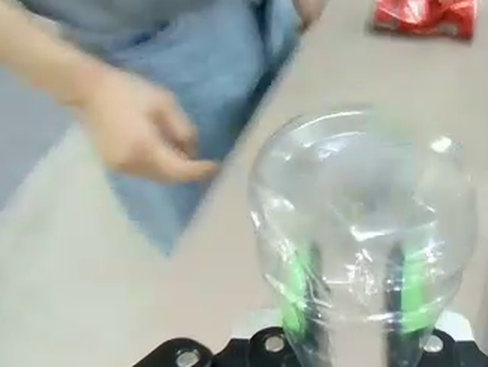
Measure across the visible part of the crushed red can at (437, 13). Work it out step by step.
Actual span ≈ 11.8 cm
Edges: (374, 7), (476, 18)
Apparent span = √((476 - 374)² + (18 - 7)²) = 103 px
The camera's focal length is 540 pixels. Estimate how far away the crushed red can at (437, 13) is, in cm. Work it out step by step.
Distance from the camera = focal length × actual span / apparent span = 540 × 11.8 / 103 = 61.9 cm
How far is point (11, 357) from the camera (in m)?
1.22
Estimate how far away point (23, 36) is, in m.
0.39
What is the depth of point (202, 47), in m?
0.57
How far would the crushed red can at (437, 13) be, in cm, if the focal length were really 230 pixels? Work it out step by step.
Distance from the camera = focal length × actual span / apparent span = 230 × 11.8 / 103 = 26.3 cm
